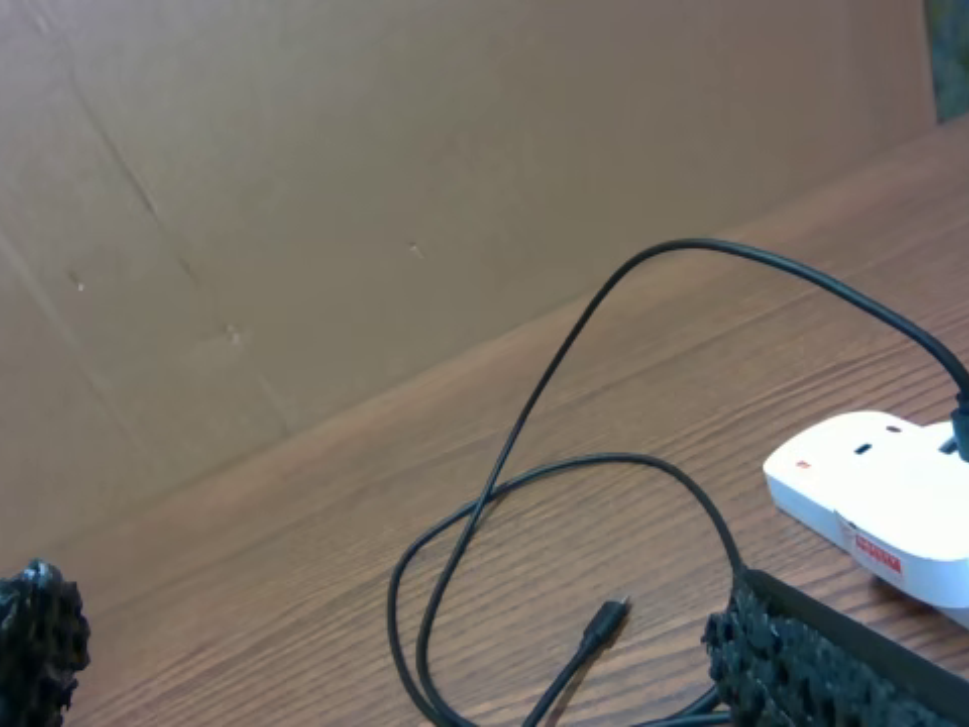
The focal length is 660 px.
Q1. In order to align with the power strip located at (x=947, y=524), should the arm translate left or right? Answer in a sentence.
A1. To center on the power strip located at (x=947, y=524), the arm must translate right.

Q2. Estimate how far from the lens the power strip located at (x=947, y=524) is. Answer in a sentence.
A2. The power strip located at (x=947, y=524) lies at roughly 0.219 m from the camera.

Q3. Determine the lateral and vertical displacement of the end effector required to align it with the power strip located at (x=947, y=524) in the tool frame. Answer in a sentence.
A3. The in-plane displacement from the gripper axis to the power strip located at (x=947, y=524) amounts to 0.181 m right and 0.070 m down.

